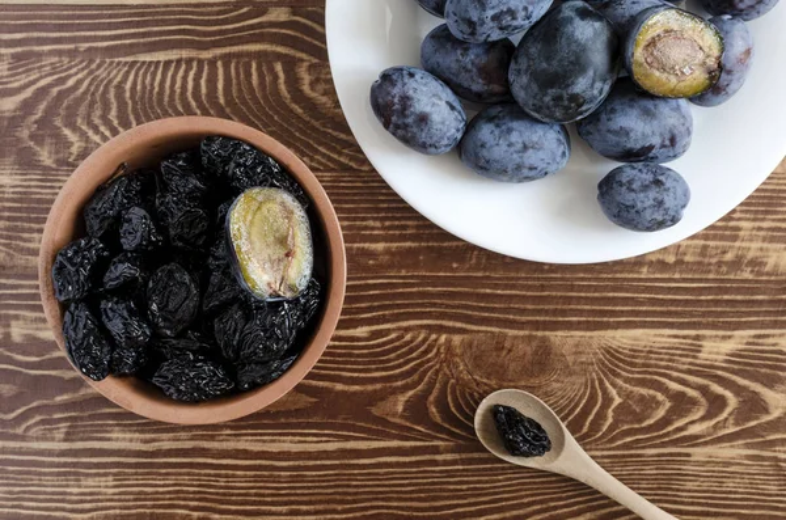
The breadth of the clay bowl at (148, 156) is about 11.7 cm.
The breadth of the spoon bowl at (531, 413) is about 3.1 cm.
The real-world width of the fresh blue plum at (514, 146) is close to 3.0 cm.
The physical width of the pile of prunes comes out to 10.0 cm.
Between the spoon bowl at (531, 413) and the pile of prunes, the one lying at greater depth is the spoon bowl.
The object referred to as the fresh blue plum at (514, 146) is roughly 4.2 cm long.
Measured along its longest side, the shiny black prune at (246, 167) is about 4.5 cm.
The depth at the shiny black prune at (246, 167) is 42.0 cm.
